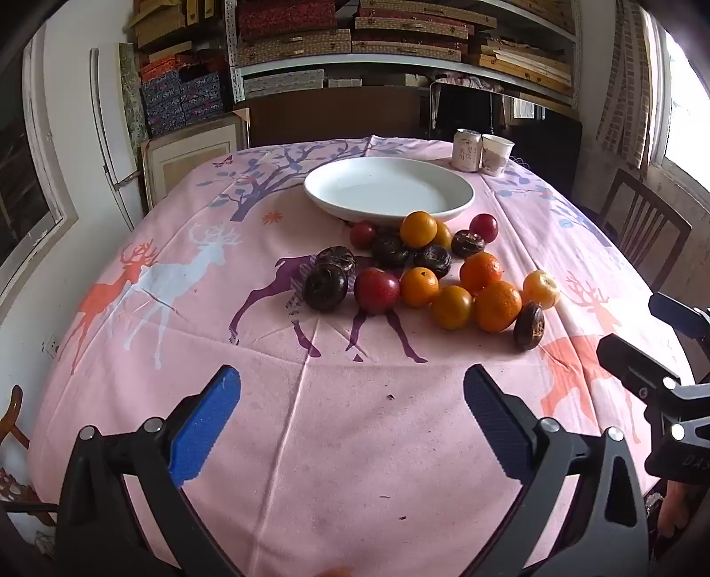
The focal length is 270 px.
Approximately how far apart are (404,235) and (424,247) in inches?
1.05

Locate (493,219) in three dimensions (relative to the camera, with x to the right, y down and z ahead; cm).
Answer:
(18.2, -9.4, 30.9)

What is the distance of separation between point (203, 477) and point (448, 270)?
0.941ft

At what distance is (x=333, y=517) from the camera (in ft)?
0.400

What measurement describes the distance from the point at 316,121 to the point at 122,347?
4.100 feet

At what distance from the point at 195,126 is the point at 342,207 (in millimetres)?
1262

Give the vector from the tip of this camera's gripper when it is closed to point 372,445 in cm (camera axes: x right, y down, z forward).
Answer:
(1.4, 6.5, 2.8)

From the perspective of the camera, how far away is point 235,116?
3.319 ft

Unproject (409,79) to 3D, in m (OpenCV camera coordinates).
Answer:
(0.288, -1.047, 1.024)

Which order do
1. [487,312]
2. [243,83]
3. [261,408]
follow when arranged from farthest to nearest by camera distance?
1. [243,83]
2. [487,312]
3. [261,408]

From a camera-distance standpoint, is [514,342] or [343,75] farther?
[343,75]

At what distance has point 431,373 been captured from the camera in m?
0.197

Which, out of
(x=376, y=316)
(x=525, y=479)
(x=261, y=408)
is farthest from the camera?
(x=376, y=316)

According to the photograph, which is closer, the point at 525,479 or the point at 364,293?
the point at 525,479

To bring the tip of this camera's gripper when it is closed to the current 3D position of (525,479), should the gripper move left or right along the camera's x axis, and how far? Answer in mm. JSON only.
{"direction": "right", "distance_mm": 49}

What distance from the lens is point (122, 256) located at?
12.29 inches

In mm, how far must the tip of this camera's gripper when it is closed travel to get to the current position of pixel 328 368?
81

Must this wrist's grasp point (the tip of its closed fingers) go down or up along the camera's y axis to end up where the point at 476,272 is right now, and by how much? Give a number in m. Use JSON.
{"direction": "up", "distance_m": 0.053}

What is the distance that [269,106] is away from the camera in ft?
3.426

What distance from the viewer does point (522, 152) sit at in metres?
1.092

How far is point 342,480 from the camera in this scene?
141 millimetres

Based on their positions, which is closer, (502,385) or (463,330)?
(502,385)

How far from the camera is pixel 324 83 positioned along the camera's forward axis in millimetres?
1036

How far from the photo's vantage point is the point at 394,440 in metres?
0.159

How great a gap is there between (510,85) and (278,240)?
1577mm

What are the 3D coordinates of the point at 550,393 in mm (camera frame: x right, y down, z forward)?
(164, 84, 169)

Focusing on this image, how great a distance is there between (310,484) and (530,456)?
0.443 ft
